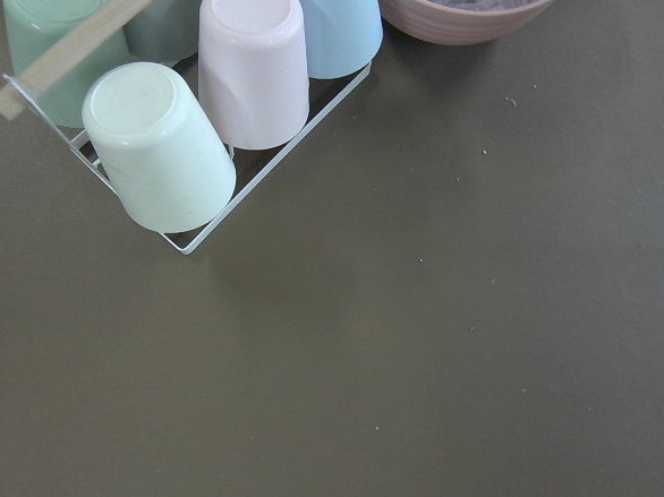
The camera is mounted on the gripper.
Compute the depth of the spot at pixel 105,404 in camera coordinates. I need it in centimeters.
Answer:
38.5 centimeters
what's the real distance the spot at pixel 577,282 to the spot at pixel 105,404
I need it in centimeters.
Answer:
37.6 centimeters
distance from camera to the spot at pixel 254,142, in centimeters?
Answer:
33.7 centimeters
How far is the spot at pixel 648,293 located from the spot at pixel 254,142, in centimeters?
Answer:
33.5 centimeters
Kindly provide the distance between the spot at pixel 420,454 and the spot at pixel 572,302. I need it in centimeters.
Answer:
17.0 centimeters
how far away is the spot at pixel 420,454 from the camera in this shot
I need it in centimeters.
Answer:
39.0 centimeters
